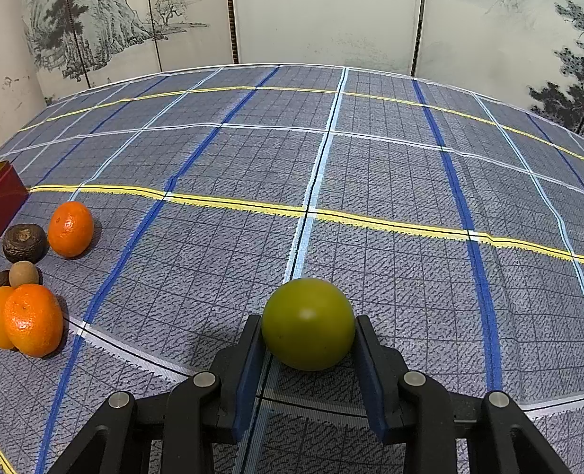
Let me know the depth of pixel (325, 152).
22.3 centimeters
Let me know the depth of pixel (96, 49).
90.3 centimeters
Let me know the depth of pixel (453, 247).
15.3 centimeters
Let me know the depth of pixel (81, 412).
9.4 centimeters
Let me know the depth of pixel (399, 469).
8.0 centimeters
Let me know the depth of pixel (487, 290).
13.1 centimeters
